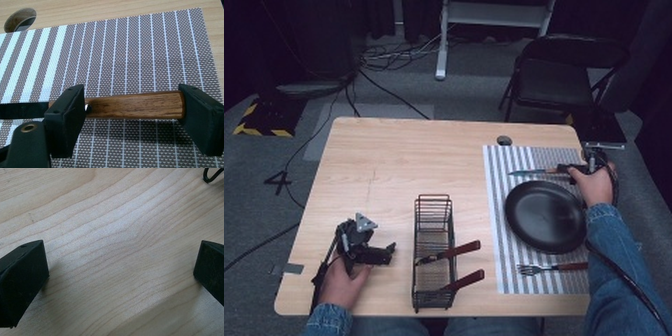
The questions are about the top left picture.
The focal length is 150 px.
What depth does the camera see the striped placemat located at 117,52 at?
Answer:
about 0.156 meters
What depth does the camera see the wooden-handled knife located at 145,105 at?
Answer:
about 0.087 meters
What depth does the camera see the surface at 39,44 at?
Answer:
about 0.188 meters
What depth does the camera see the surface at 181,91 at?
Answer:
about 0.084 meters
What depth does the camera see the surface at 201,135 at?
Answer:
about 0.069 meters
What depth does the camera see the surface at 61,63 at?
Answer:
about 0.167 meters
